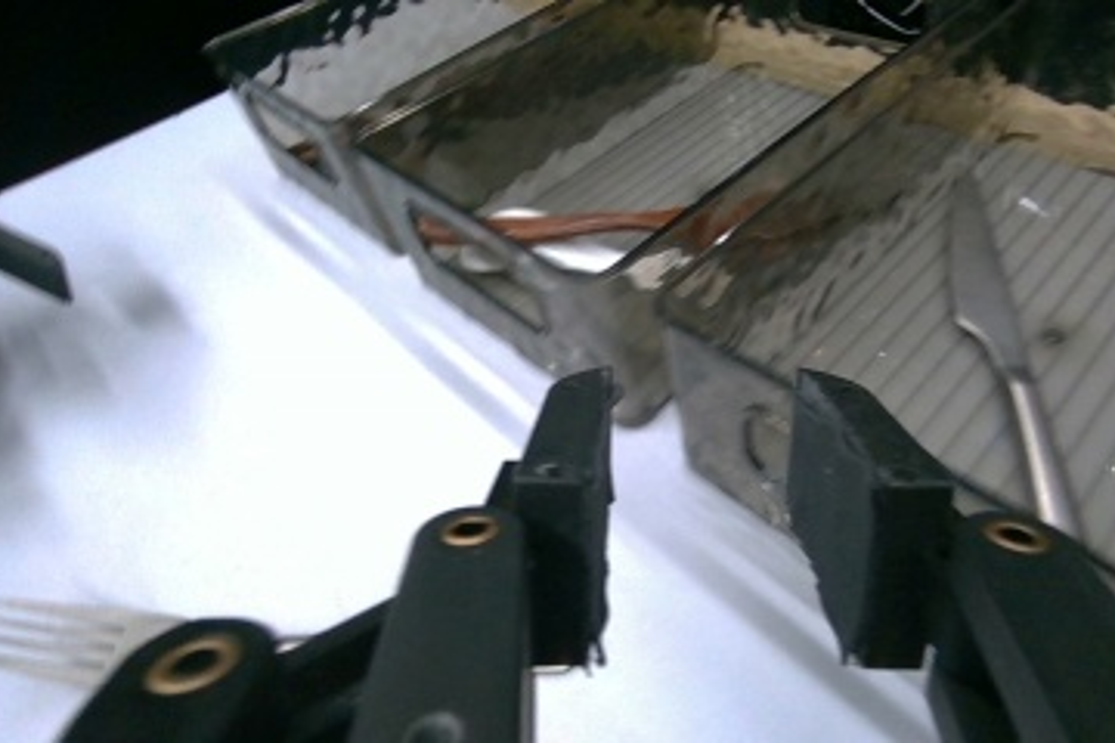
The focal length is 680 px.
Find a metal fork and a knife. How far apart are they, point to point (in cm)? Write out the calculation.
Metal fork: at (54, 642), depth ≈ 22.9 cm
Knife: at (980, 286), depth ≈ 26.9 cm
Difference across the image ≈ 36.1 cm
Depth difference = 26.9 − 22.9 = 4.0 cm
Straight-line distance = √(difference across the image² + depth difference²) = √(36.1² + 4.0²) = 36.3 cm
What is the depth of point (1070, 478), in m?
0.21
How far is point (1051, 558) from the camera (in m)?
0.06
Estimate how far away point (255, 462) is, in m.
0.27
